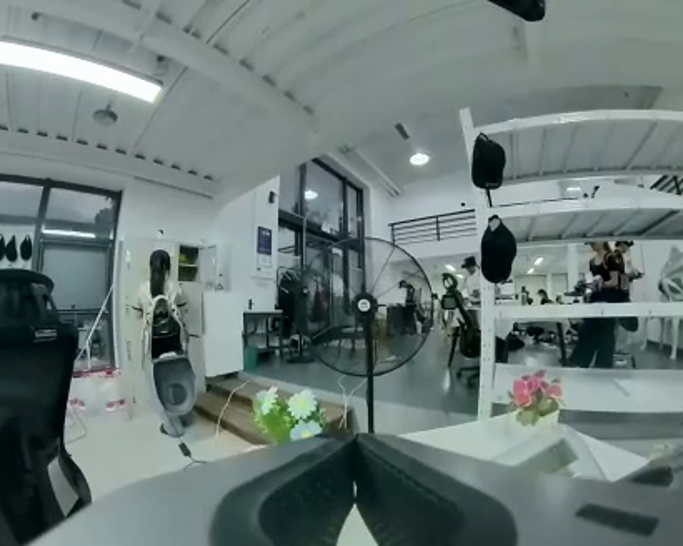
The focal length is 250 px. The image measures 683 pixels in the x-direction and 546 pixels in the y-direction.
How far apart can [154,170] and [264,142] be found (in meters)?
1.447

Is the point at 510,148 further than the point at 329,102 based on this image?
No

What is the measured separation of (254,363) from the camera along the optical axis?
308.5 centimetres

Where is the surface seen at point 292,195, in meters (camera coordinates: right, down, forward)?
(-1.027, -1.641, 5.238)

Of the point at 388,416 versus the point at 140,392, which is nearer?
the point at 388,416

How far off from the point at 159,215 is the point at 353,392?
307.8 centimetres

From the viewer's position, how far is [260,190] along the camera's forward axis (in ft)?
13.553

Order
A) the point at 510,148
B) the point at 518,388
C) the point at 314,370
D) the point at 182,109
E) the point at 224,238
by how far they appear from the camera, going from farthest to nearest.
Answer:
the point at 224,238
the point at 314,370
the point at 182,109
the point at 510,148
the point at 518,388

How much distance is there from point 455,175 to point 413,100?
5686mm

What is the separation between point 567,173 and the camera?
1.229m

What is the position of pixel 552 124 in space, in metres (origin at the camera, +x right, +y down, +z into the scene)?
(0.912, -0.706, 0.852)

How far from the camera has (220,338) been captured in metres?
2.760

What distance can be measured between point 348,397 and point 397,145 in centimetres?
585.0

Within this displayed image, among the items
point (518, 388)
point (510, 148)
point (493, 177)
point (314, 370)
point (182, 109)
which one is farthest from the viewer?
point (314, 370)

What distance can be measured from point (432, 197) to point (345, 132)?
5628 mm

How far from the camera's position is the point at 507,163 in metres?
1.279

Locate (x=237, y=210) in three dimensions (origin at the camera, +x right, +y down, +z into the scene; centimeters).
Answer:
(-158.2, -98.2, 372.4)

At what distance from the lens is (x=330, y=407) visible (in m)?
1.879

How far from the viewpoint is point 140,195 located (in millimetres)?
2614

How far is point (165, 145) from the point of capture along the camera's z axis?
2.424 meters

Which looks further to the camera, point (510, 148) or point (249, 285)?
point (249, 285)

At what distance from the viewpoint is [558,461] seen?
116 millimetres

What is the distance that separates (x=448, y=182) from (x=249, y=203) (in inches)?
219.03
